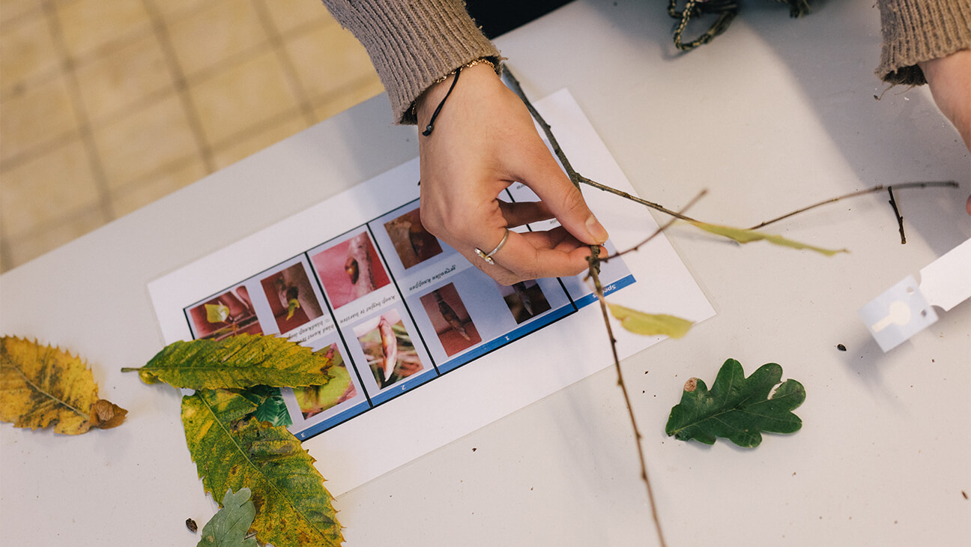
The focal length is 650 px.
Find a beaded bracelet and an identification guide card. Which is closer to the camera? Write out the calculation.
Beaded bracelet: at (450, 88), depth ~ 37.0 cm
Identification guide card: at (420, 312), depth ~ 42.5 cm
Depths: 37.0 < 42.5
Closer to the camera: beaded bracelet
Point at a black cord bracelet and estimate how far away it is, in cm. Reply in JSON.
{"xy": [441, 104], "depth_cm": 36.9}
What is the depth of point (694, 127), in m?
0.441
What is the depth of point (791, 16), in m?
0.453
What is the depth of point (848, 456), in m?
0.368
